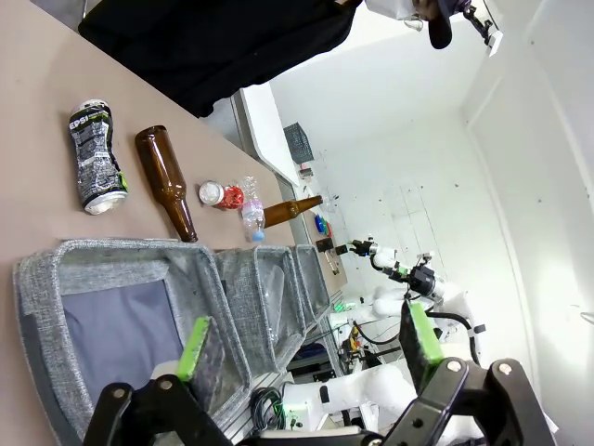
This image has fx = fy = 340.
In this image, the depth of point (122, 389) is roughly 0.09 metres.
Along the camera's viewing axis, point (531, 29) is 1.51 metres out.
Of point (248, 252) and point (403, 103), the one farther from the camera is point (403, 103).
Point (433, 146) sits 3.46 metres from the camera.
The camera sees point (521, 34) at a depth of 1.64 metres.
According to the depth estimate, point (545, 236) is 2.41 metres from the camera.
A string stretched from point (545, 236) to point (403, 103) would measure 1.82 metres.
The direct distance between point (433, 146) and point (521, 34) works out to 1.86 metres.
